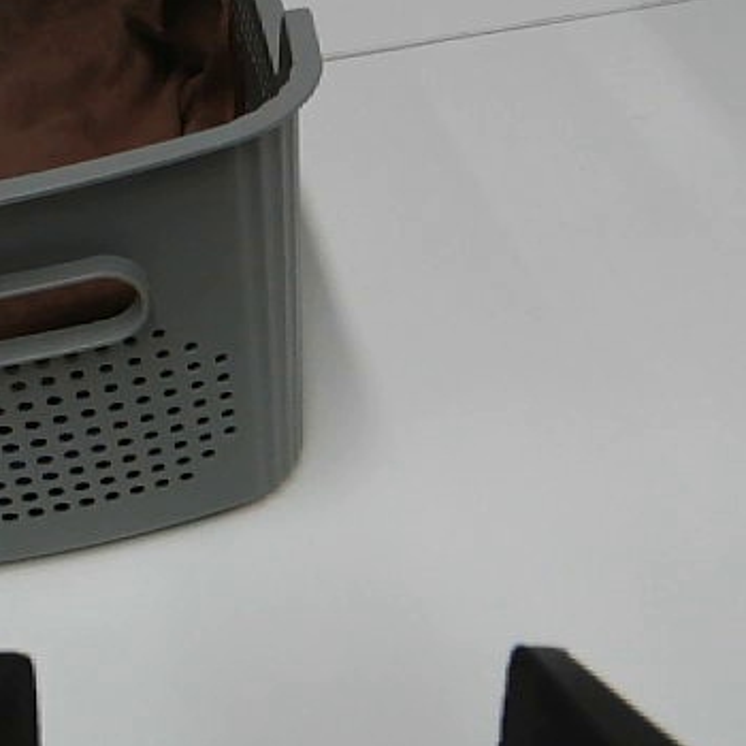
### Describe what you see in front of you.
A grey plastic basket with small holes and a handle slot sits on a white surface with brown, fabric-like material inside it, and two dark gripper tips show at the bottom edge.

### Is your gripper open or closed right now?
Your question's answer is that my gripper is open.

### Lateral shift needed to align the end effector with the basket located at (79, 410)? [m] Number only. Positive means right.
-0.064

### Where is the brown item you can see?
The brown item is inside the grey basket.

